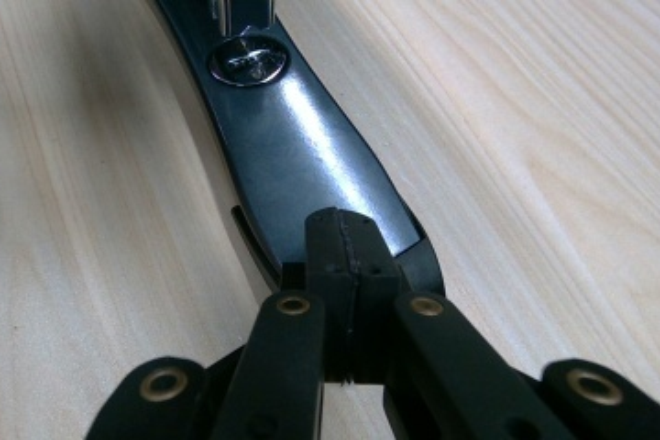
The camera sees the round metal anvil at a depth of 5.4 in.
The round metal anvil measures 1.0 in across.
